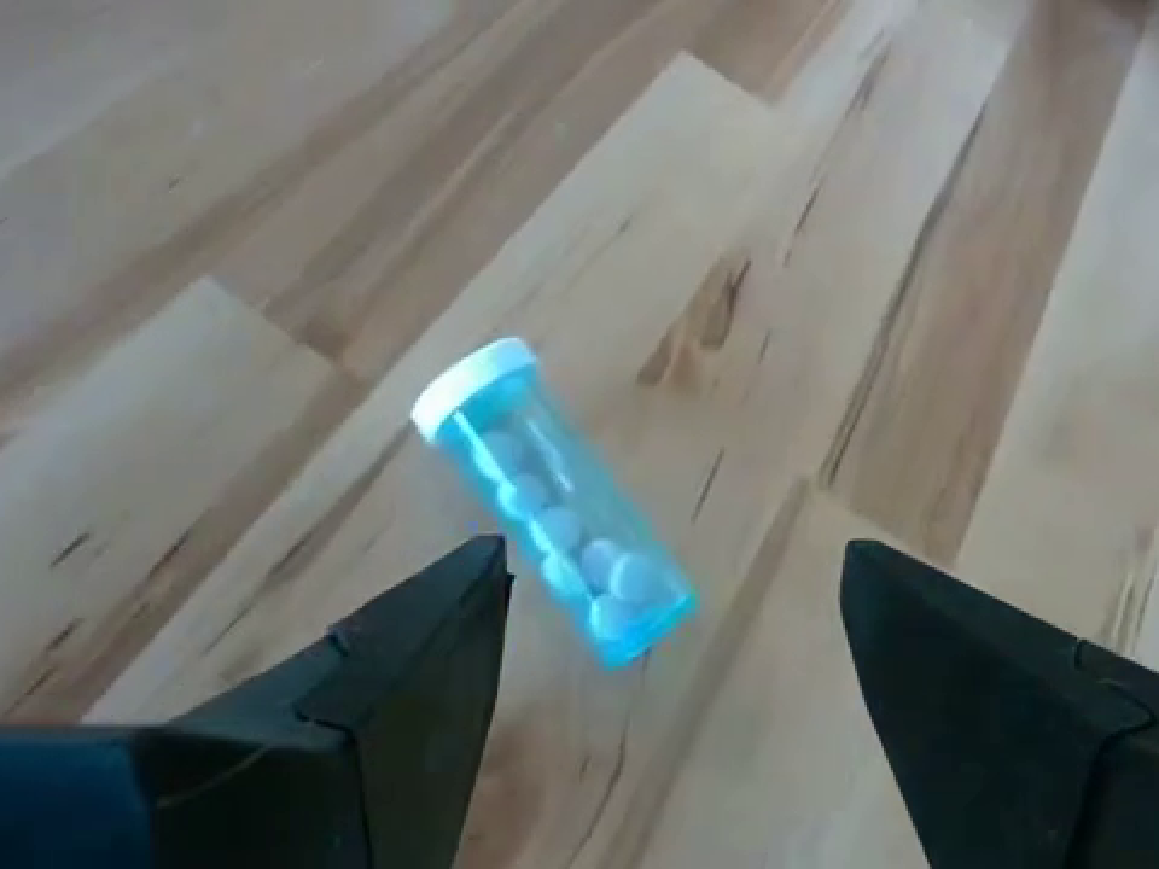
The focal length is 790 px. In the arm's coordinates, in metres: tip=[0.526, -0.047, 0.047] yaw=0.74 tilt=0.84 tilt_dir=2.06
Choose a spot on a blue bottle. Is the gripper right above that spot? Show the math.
Blue bottle: pixel (554, 532)
Going straight down, the gripper lands at: (610, 640)
Gap right in the picture ≈ -0.012 m
Gap up in the picture ≈ 0.019 m
Picture right, in the arm's axes = (cos(yaw), sin(yaw)) = (cos(0.74), sin(0.74)) = (0.738, 0.674)
Picture up, in the arm's axes = (-sin(yaw), cos(yaw)) = (-0.674, 0.738)
Move = gap right × picture right + gap up × picture up = -0.012 × (0.738, 0.674) + 0.019 × (-0.674, 0.738) = (-0.022, 0.006) m
Goal = tip + move = (0.526, -0.047) + (-0.022, 0.006) = (0.504, -0.041) m
Length of the move = √((-0.022)² + 0.006²) = 0.023 m
Lined up (within 0.02 m)? 0.023 ≥ 0.02, so no
